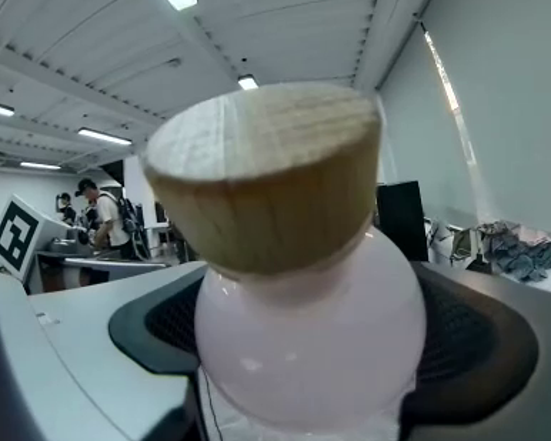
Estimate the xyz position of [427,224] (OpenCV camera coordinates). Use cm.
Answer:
(191.6, 14.8, 239.3)

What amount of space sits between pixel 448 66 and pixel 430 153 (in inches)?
39.30

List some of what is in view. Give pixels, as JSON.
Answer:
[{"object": "wooden cork lid", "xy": [266, 177]}, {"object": "pale pink rounded container", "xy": [309, 336]}]

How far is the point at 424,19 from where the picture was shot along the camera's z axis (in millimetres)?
1047

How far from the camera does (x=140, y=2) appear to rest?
1.11 meters

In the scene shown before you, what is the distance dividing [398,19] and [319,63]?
4.618ft

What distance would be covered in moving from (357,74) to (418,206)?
2481 mm

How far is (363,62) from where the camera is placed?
232.5cm

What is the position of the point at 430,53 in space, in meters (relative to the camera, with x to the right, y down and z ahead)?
(1.365, -1.416, 1.210)

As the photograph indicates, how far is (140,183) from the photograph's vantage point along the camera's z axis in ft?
15.25

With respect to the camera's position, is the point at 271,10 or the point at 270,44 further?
the point at 270,44

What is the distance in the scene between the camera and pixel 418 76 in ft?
5.06

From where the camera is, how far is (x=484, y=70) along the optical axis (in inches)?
29.88

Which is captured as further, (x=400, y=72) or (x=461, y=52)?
(x=400, y=72)

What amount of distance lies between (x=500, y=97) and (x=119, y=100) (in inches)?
178.93

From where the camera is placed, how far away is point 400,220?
5.601 ft

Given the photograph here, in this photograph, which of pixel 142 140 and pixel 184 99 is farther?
pixel 142 140

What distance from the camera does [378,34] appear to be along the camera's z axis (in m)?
1.59
